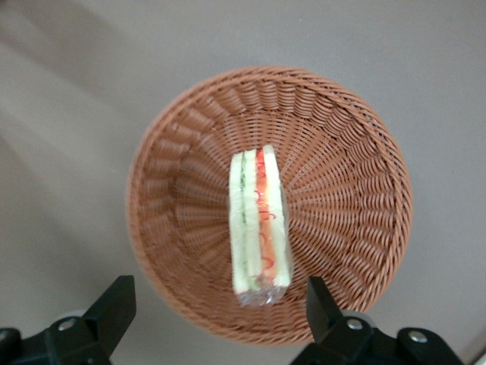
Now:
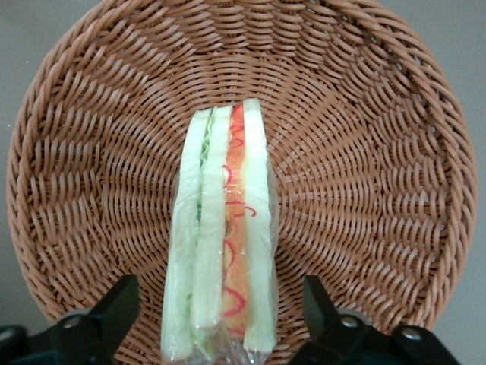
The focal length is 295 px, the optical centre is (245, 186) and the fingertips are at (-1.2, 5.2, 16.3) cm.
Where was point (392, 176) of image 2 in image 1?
[364, 183]
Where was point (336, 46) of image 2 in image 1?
[318, 108]
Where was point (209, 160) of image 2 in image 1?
[246, 187]
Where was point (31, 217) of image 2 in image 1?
[140, 228]
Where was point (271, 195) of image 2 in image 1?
[283, 206]
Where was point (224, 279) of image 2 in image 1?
[261, 252]
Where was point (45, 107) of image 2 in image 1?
[145, 162]
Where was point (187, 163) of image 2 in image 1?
[233, 190]
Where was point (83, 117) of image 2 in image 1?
[163, 164]
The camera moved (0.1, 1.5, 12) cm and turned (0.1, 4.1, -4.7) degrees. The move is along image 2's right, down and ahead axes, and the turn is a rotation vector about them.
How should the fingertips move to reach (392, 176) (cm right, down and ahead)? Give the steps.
In image 1: (364, 183)
Lens distortion: small
Corrected for the turn = (364, 183) rotated by (-0.1, -4.1, 4.7) degrees = (340, 192)
Shift in x = 340 - 392 = -52 px
Pixels from centre = 340 - 245 = 95 px
Depth = (focal length × move right - pixels from centre × move ahead) / shift = (295 × 0.1 - 95 × 12) / (-52) = (29.5 - 1140) / (-52) = -1110.5 / (-52) = 21.4 cm
Right of the camera = (x - centre x) × depth / focal length = (392 - 245) × 21.4 / 295 = 10.7 cm
Down from the camera = (y - centre y) × depth / focal length = (176 - 186) × 21.4 / 295 = -0.7 cm
From the fingertips = (right, down, depth) - fingertips = (10.7, -0.7, 21.4) - (-1.2, 5.2, 16.3) = (11.9, -5.9, 5.1) cm
Between the fingers? no
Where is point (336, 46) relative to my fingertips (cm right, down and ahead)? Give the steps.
In image 1: (318, 108)
Lens distortion: small
Corrected for the turn = (318, 108) rotated by (-0.1, -4.1, 4.7) degrees = (302, 115)
Shift in y = 115 - 46 = 69 px
Pixels from centre = 115 - 186 = -71 px
Depth = (focal length × move down - pixels from centre × move ahead) / shift = (295 × 1.5 - (-71) × 12) / 69 = (442.5 - (-852)) / 69 = 1294.5 / 69 = 18.8 cm
Right of the camera = (x - centre x) × depth / focal length = (336 - 245) × 18.8 / 295 = 5.8 cm
Down from the camera = (y - centre y) × depth / focal length = (46 - 186) × 18.8 / 295 = -8.9 cm
From the fingertips = (right, down, depth) - fingertips = (5.8, -8.9, 18.8) - (-1.2, 5.2, 16.3) = (7.0, -14.1, 2.5) cm
Between the fingers? no
